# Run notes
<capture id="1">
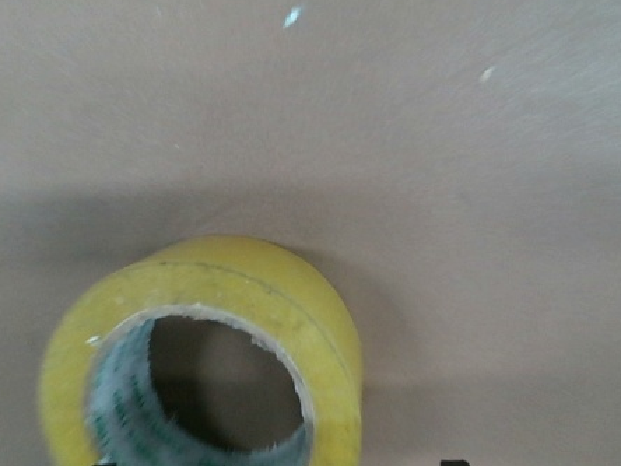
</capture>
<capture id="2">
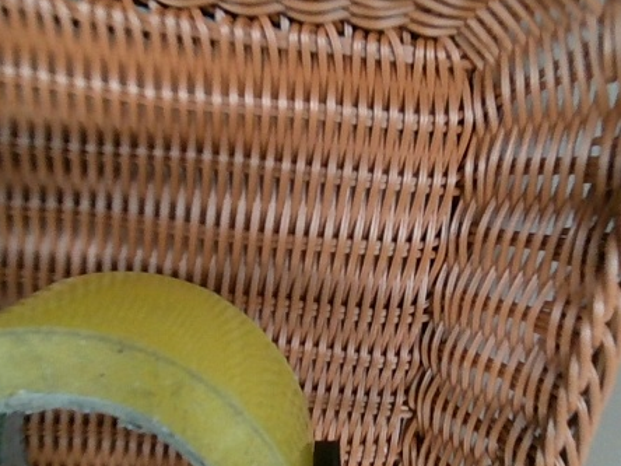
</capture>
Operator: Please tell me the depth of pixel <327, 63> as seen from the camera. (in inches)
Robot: Depth: 7.5 in.
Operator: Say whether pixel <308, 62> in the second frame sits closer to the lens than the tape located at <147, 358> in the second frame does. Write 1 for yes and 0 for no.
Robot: 0
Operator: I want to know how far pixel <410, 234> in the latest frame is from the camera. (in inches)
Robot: It's about 8.2 in away.
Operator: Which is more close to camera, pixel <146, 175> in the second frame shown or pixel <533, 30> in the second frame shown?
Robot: The nearer one is pixel <533, 30> in the second frame shown.
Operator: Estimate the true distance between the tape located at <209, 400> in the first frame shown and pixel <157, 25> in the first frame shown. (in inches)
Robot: Roughly 5.9 in in a straight line.
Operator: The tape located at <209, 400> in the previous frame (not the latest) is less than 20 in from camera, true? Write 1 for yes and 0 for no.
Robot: 1
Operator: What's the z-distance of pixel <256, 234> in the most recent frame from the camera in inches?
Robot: Somewhere near 8.0 in.
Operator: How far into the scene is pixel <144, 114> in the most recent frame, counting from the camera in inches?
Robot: It's 7.5 in away.
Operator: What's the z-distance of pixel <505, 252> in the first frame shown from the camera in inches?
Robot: The depth is 7.8 in.
